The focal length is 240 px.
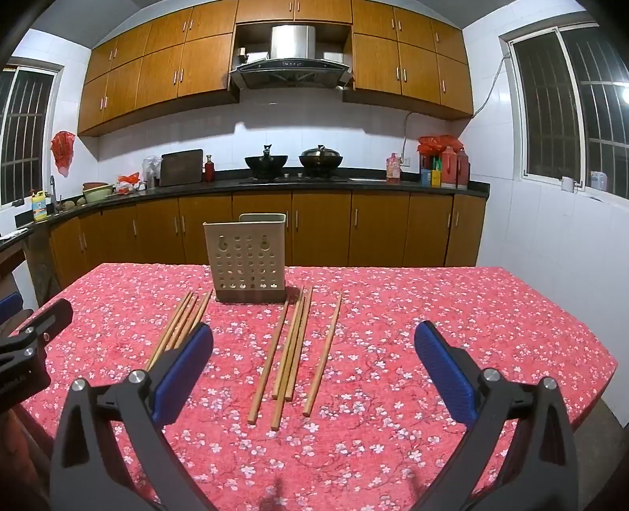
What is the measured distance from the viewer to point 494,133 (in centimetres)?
136.6

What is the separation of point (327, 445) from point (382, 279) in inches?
15.41

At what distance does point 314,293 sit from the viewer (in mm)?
455

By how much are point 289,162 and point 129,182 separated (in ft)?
4.96

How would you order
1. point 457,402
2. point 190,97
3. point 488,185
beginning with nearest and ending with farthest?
point 457,402 < point 190,97 < point 488,185

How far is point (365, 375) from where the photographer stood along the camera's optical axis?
0.852 ft

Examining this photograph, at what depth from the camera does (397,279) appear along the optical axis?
0.52m

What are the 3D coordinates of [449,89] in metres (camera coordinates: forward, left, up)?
(1.460, -1.128, 1.397)

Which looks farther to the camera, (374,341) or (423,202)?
(423,202)

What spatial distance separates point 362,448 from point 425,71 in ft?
7.38

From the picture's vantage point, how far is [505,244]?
4.678 ft

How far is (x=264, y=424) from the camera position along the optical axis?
0.628ft

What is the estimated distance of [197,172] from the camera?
182.2 cm

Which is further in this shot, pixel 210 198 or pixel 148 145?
pixel 148 145

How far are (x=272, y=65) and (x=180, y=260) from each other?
1.50 metres

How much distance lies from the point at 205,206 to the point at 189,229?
0.657ft

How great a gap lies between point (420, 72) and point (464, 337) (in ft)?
6.69

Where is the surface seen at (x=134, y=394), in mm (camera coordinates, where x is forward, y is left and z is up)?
(50, 55, -42)

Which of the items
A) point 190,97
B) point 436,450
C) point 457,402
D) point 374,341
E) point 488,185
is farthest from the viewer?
point 488,185

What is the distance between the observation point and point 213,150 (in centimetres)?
182.5

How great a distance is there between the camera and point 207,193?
141.0 centimetres

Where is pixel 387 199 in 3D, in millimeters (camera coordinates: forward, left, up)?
(1542, -481, 373)

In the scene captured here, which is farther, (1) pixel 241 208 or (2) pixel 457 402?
(1) pixel 241 208
